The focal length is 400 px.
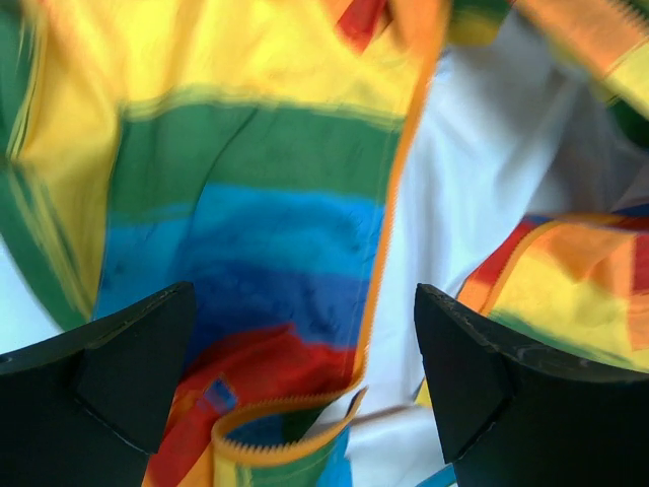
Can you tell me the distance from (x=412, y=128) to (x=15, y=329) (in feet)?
0.839

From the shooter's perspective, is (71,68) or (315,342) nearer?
(71,68)

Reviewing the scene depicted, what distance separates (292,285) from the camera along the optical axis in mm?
254

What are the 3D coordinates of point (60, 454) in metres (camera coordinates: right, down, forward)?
(-0.049, 0.039, 0.075)

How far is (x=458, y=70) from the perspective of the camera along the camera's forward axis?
0.769 ft

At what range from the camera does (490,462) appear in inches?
3.28

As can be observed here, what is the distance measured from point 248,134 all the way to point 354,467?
271 millimetres

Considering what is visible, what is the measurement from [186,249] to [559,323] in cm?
31.4

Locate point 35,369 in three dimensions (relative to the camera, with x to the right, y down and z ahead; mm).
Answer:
(-49, 21, 69)

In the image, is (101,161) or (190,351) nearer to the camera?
(101,161)

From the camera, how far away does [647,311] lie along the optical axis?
341mm

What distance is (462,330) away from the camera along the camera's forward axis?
98 mm

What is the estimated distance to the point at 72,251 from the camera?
7.75 inches

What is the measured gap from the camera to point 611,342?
35.4 cm

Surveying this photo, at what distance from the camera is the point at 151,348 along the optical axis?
0.370 feet

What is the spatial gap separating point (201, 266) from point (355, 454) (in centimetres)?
20.5
